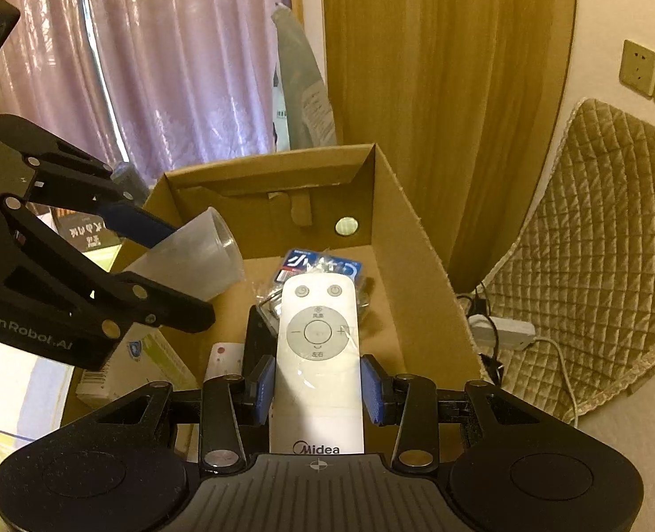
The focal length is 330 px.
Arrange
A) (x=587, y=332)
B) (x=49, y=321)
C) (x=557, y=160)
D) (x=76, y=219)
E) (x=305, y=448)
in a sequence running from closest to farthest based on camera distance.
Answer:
(x=49, y=321) < (x=305, y=448) < (x=76, y=219) < (x=587, y=332) < (x=557, y=160)

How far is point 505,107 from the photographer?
52.4 centimetres

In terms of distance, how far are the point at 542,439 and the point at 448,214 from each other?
2.311 feet

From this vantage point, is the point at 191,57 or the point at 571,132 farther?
the point at 191,57

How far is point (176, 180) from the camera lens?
29.0 centimetres

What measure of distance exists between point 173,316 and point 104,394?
0.065m

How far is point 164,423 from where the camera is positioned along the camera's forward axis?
2.63 inches

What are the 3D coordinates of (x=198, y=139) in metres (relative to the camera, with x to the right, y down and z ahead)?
(-0.560, -0.561, 1.306)

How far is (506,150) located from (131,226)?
0.688 meters

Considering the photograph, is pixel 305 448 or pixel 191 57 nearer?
pixel 305 448

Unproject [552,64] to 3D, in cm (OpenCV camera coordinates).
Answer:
(44.5, -40.4, 45.1)

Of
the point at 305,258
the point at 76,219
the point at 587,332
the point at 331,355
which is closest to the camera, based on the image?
the point at 331,355

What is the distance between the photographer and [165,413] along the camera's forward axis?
0.071m

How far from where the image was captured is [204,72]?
3.594ft

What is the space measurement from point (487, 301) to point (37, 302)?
0.823 meters

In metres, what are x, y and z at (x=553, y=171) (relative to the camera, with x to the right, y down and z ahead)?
(0.443, -0.192, 0.525)

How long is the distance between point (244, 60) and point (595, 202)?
3.995 ft

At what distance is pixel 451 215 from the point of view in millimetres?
706

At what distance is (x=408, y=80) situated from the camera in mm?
482

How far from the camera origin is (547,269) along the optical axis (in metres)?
0.561

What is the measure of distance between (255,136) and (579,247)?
124.8cm

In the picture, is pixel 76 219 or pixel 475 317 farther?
pixel 475 317

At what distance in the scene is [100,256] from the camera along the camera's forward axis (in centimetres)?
39.9
